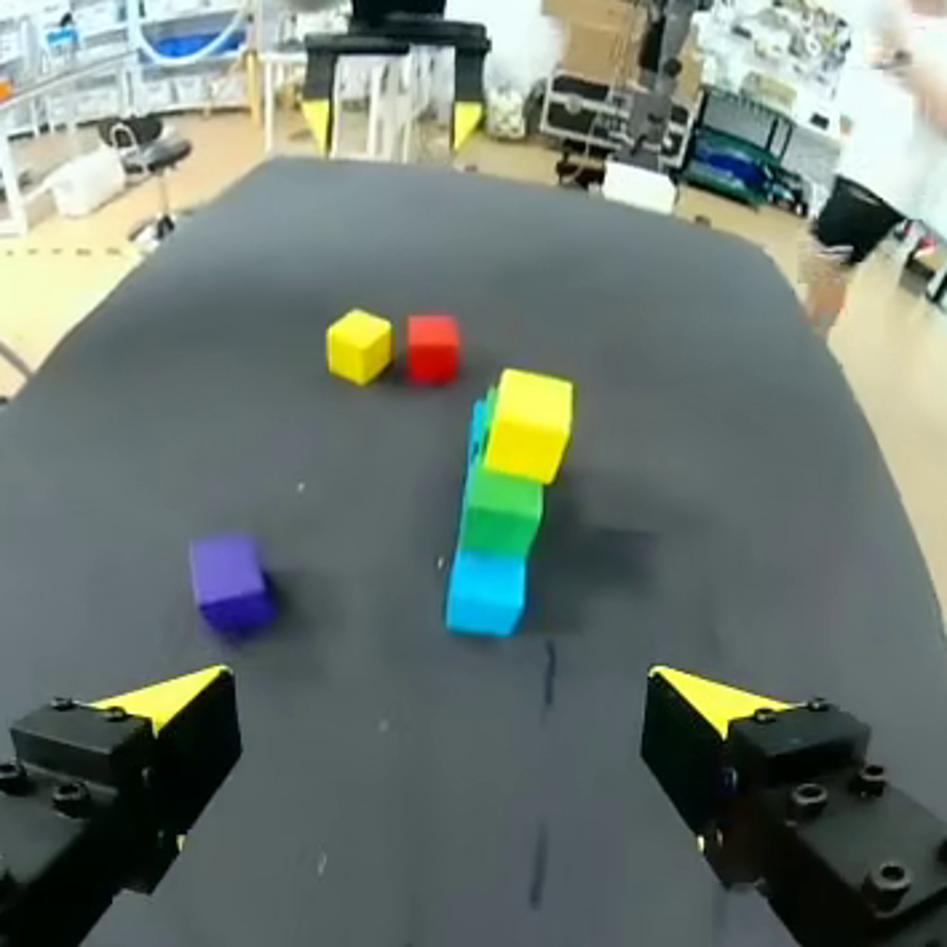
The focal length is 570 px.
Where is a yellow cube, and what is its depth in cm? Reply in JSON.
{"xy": [536, 405], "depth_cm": 22.1}
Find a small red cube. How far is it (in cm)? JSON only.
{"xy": [434, 338], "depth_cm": 34.5}
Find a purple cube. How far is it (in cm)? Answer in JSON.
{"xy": [226, 576], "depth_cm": 22.0}
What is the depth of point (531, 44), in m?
3.030
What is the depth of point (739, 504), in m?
0.324
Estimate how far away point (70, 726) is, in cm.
6.2
